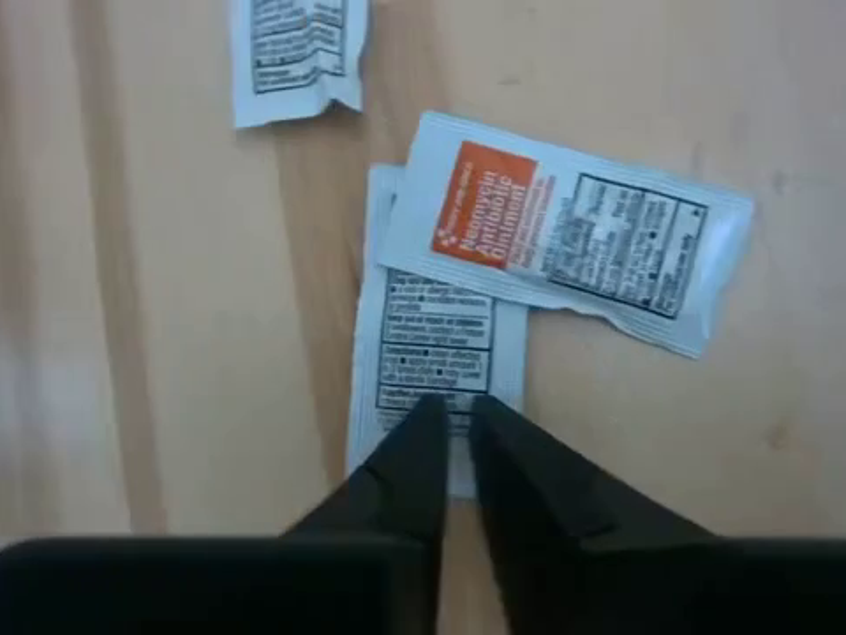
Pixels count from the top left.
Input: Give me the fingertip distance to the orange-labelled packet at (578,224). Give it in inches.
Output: 1.7 in in a straight line.
